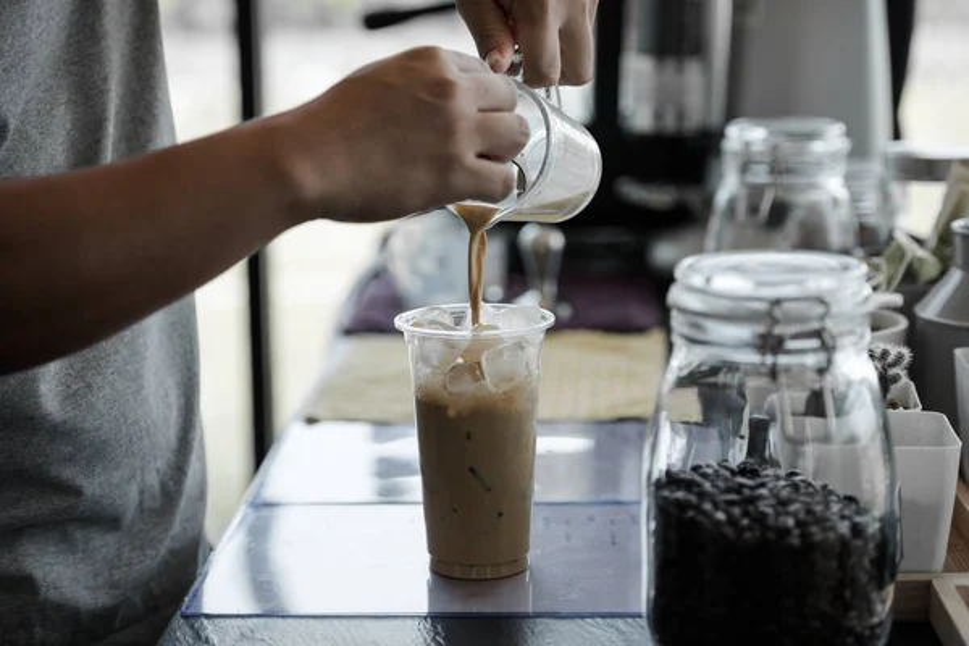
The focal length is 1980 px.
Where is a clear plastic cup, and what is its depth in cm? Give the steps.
Pixel: (475, 435)
Edge pixels: (465, 306), (478, 577)
Size in pixels = √((478 − 465)² + (577 − 306)²) = 271 px
Actual size ≈ 15.1 cm
Depth = focal length × actual size ÷ size in pixels = 1980 × 15.1 ÷ 271 = 110.3 cm
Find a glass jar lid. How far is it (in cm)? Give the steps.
Pixel: (772, 288)
Edge pixels: (672, 286), (871, 289)
Size in pixels = √((871 − 672)² + (289 − 286)²) = 199 px
Actual size ≈ 9.5 cm
Depth = focal length × actual size ÷ size in pixels = 1980 × 9.5 ÷ 199 = 94.5 cm
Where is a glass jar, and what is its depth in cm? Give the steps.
Pixel: (784, 188)
Edge pixels: (706, 238), (850, 146)
Size in pixels = √((850 − 706)² + (238 − 146)²) = 171 px
Actual size ≈ 14.5 cm
Depth = focal length × actual size ÷ size in pixels = 1980 × 14.5 ÷ 171 = 167.9 cm
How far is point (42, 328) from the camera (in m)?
0.960
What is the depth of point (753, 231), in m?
1.692
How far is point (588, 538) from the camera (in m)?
1.180
